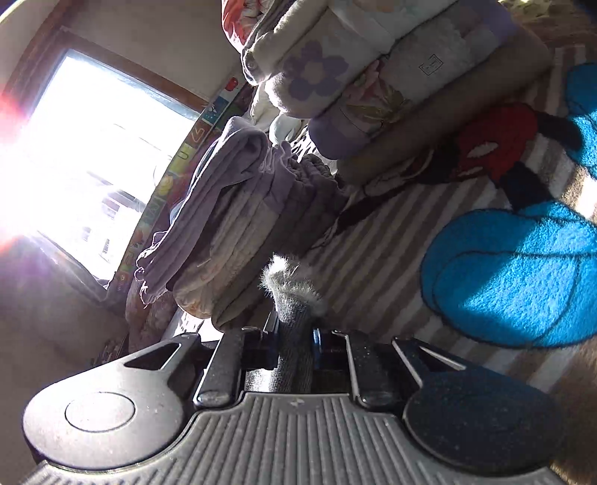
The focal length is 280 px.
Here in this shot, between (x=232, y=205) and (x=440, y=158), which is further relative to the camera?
(x=232, y=205)

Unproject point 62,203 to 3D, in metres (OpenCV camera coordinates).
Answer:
(-1.606, -0.334, 1.395)

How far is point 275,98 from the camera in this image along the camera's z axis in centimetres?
21.2

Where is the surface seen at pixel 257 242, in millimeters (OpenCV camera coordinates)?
(-42, -10, 313)

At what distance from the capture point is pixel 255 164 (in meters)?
0.27

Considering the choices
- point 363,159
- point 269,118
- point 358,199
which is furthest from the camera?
point 269,118

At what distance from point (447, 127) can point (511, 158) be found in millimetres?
72

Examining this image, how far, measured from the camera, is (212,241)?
31.8cm

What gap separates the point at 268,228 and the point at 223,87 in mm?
1426

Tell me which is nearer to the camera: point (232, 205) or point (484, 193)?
point (484, 193)

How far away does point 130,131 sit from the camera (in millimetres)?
1410

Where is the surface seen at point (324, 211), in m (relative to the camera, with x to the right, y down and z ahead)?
(0.032, -0.044, 0.299)

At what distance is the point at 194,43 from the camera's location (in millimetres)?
1234

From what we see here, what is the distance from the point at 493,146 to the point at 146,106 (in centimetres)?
183.4

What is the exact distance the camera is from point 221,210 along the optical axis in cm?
30.4

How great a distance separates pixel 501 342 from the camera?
9.3 cm

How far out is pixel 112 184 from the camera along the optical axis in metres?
1.49

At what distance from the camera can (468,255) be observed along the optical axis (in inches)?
5.22

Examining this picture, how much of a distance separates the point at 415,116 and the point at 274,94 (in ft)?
0.39

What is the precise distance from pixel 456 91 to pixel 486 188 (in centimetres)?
8.6

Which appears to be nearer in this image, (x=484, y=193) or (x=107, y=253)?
(x=484, y=193)

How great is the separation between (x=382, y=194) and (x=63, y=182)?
6.737 ft

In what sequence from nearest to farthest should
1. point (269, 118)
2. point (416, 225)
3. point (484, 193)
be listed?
point (484, 193) < point (416, 225) < point (269, 118)
